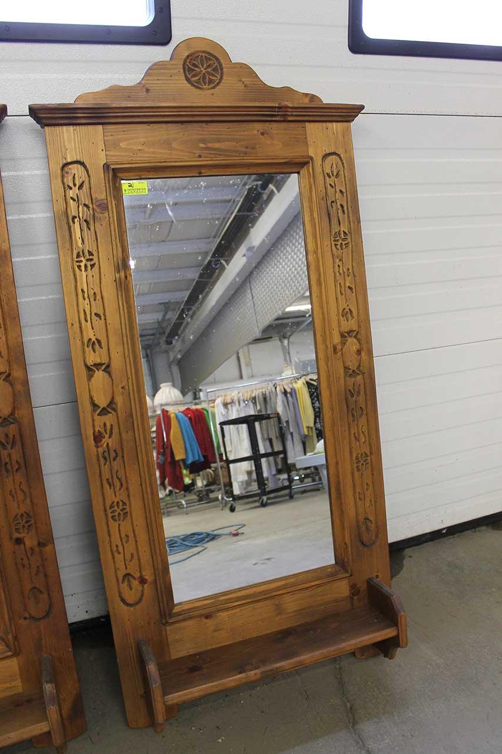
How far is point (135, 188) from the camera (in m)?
1.987
